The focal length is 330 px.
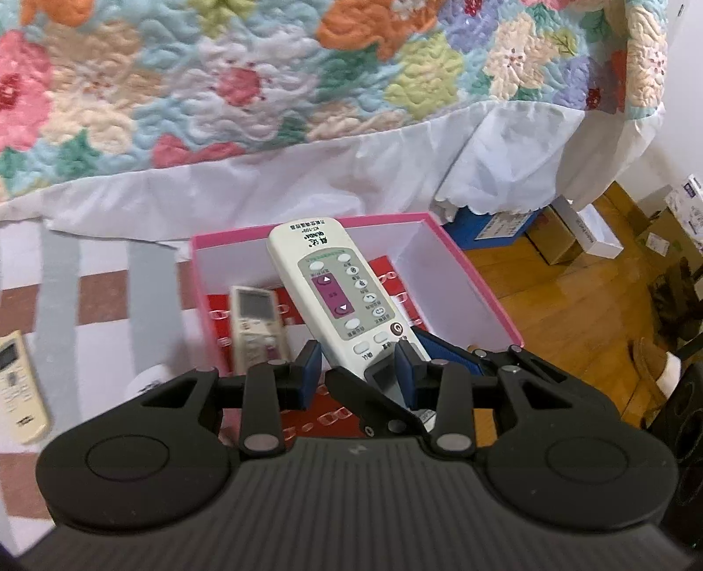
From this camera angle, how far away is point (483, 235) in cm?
56.3

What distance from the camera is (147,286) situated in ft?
1.07

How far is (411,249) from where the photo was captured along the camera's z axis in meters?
0.44

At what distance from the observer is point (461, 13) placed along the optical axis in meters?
0.30

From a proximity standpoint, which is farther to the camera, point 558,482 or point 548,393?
point 548,393

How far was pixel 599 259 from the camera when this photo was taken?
32.41 inches

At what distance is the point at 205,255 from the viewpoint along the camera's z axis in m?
0.28

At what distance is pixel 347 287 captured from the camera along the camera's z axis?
0.17 m

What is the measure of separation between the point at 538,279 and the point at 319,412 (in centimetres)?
54.4

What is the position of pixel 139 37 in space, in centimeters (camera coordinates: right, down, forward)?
(-18.5, -20.0, 18.1)

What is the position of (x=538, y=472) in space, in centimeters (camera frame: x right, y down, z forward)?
(3.4, 3.8, 4.5)

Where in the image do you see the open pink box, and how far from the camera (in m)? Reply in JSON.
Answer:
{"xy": [479, 290], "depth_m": 0.357}

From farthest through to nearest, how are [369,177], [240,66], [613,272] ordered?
[613,272] > [369,177] > [240,66]

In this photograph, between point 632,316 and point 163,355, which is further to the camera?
point 632,316

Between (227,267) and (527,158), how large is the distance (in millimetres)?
446

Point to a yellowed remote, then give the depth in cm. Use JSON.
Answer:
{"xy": [255, 321], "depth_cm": 31.0}

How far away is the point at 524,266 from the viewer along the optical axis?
0.62 m

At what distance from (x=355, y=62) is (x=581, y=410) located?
314 millimetres

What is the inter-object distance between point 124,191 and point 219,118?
14.0 centimetres
